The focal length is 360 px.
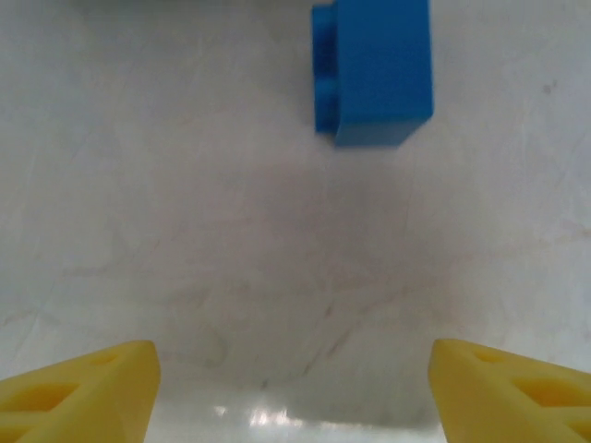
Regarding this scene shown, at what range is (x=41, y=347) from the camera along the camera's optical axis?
4.41 inches

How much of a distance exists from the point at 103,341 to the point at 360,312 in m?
0.079

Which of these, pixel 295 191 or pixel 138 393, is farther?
pixel 295 191

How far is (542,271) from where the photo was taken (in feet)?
0.333

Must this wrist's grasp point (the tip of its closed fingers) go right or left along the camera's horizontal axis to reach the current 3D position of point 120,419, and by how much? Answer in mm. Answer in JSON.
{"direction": "left", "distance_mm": 36}

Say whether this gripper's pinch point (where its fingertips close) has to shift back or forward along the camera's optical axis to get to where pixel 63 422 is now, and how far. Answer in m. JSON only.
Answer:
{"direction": "back", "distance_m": 0.036}

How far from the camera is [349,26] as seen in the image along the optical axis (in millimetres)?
74

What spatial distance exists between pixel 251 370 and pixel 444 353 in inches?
2.14

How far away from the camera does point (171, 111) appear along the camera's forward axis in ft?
0.356

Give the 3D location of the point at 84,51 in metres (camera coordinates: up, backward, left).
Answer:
(0.053, -0.110, 0.063)

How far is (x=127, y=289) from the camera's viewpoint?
0.110 meters

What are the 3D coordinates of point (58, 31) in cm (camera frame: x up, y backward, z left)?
(5.9, -11.1, 7.2)

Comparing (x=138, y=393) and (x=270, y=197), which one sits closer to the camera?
(x=138, y=393)

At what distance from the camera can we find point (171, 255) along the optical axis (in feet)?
0.357

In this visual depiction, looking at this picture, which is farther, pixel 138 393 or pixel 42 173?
pixel 42 173

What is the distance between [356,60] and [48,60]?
3.84 inches

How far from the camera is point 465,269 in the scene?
0.338 feet

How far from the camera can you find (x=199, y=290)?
0.356 ft

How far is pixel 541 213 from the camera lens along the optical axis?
102mm

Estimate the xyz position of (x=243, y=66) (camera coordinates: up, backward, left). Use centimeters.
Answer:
(4.6, -10.7, 1.4)

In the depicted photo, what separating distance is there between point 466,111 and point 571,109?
2.9 cm

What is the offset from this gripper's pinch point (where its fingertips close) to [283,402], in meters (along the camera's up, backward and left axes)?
(-0.018, -0.014, 0.003)

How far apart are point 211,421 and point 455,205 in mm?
96

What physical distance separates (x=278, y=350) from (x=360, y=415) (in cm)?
3.1

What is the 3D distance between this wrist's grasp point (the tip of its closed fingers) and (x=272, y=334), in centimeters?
1.6
